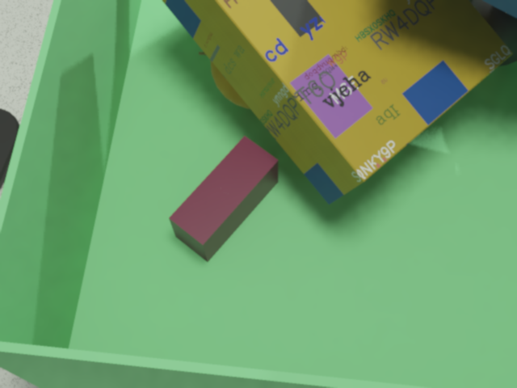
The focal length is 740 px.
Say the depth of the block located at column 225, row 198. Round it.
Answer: 21 inches.
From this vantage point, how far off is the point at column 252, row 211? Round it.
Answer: 23 inches.
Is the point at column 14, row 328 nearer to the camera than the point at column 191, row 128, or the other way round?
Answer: The point at column 14, row 328.
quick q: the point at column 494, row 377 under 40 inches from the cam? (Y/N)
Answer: Y.
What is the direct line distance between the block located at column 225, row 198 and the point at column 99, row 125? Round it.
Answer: 5 inches.
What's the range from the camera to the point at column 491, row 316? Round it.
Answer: 22 inches.
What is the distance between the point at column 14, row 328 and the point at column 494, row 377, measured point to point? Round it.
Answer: 13 inches.
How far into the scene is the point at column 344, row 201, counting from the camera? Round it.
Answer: 23 inches.
